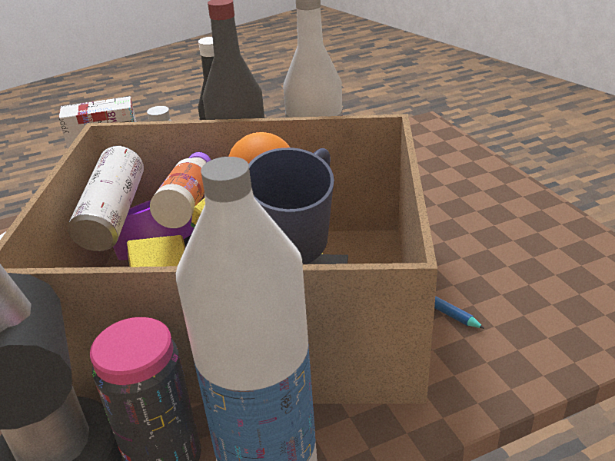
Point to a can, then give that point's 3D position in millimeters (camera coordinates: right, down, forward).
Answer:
[106,199], at (-218, -34, 690)

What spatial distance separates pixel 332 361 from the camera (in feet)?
1.964

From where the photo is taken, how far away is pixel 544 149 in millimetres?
2645

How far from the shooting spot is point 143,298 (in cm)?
56.4

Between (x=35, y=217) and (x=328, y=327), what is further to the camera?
(x=35, y=217)

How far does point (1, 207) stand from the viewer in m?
2.498

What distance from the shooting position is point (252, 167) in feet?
2.023

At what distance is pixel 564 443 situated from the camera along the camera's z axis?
1.493 meters

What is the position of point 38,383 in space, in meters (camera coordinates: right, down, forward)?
(-0.200, 0.114, 0.476)

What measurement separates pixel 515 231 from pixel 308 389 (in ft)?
1.526

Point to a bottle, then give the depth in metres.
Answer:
[247, 323], 0.417 metres

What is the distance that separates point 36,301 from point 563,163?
7.902ft

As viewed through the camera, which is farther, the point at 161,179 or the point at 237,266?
the point at 161,179

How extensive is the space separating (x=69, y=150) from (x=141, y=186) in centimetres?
12.1

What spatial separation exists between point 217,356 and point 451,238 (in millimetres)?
487

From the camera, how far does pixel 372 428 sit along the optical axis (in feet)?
1.990

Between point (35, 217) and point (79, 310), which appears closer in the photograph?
point (79, 310)

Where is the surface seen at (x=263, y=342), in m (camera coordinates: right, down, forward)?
(-0.030, 0.075, 0.429)

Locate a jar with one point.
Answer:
(144,392)

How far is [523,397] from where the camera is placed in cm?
62.7
